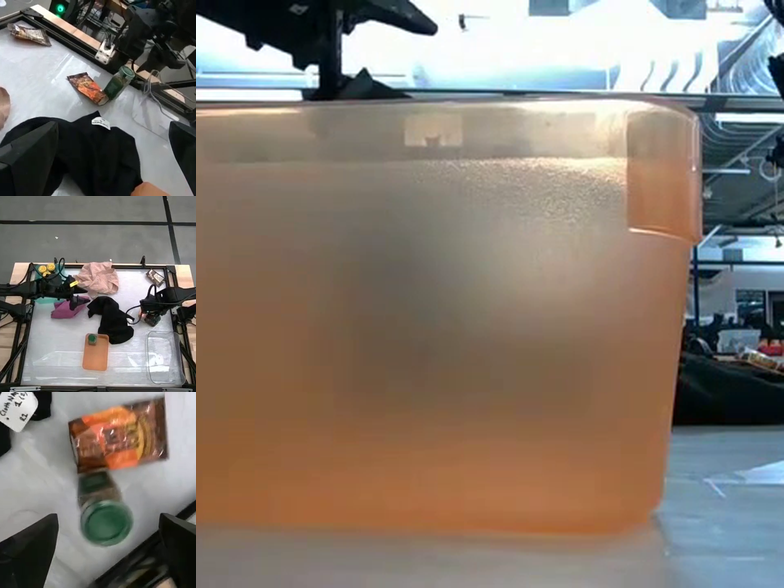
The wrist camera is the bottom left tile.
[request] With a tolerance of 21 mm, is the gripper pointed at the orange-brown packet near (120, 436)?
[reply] no
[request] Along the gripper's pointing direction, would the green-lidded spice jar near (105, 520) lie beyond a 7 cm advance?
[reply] no
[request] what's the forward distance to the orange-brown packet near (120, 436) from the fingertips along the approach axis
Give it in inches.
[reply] 5.6 in
